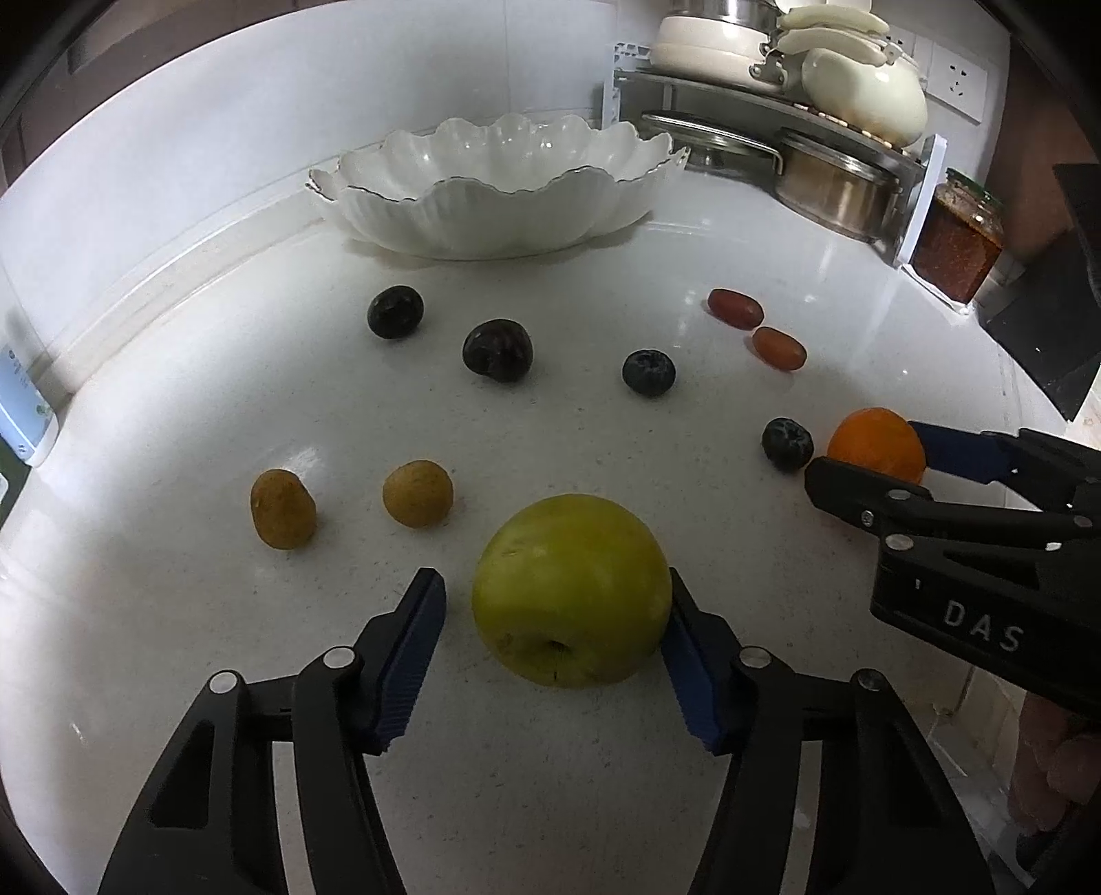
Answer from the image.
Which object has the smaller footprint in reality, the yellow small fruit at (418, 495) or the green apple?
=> the yellow small fruit
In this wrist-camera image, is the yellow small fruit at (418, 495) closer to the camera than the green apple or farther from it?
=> farther
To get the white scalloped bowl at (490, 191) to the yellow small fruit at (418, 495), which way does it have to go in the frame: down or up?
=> down
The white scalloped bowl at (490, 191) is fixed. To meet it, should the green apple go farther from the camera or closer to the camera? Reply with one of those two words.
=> farther
